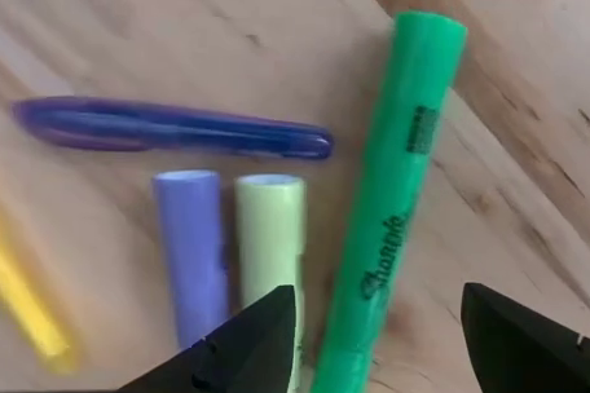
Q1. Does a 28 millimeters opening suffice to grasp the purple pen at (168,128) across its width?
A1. Yes

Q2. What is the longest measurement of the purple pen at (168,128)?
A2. 91 millimeters

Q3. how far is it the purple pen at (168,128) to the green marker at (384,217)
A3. 65 millimeters

